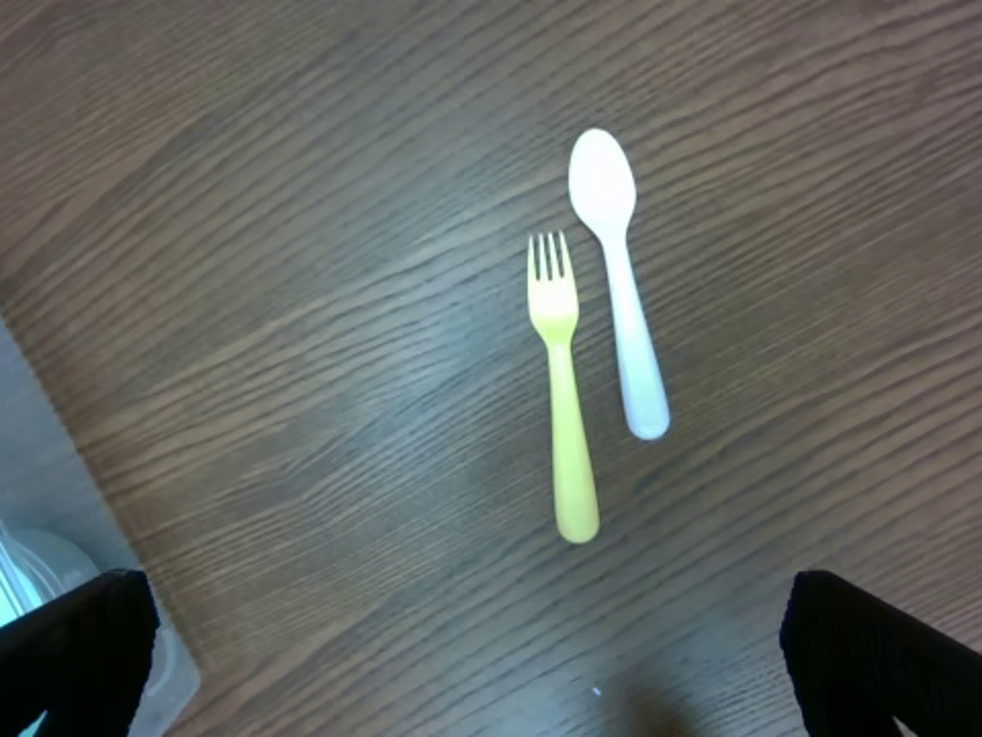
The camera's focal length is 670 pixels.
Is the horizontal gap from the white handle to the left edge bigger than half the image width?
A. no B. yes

B.

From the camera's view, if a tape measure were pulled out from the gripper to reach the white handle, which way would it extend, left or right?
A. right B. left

A.

